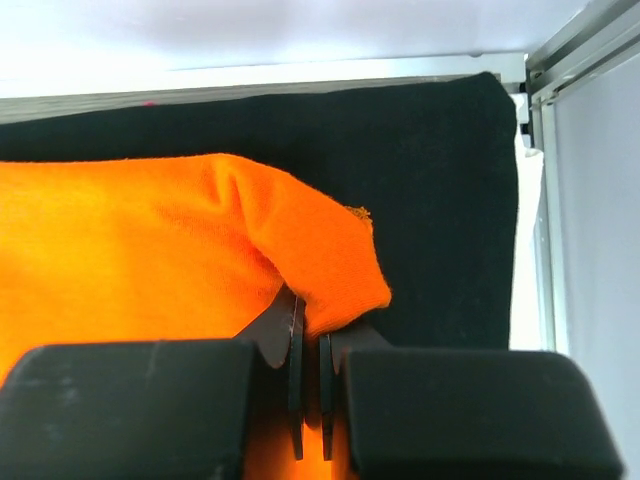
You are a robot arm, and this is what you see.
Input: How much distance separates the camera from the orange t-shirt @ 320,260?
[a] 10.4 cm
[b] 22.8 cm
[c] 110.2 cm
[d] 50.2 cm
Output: a
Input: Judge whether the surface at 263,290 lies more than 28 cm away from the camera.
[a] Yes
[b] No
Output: b
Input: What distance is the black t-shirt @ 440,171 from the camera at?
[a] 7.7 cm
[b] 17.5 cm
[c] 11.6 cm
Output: b
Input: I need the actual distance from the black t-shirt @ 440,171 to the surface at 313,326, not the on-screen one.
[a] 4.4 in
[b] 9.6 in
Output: a
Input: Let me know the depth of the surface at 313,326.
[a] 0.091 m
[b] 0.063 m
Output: a
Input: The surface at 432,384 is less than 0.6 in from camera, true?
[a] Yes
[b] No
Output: b
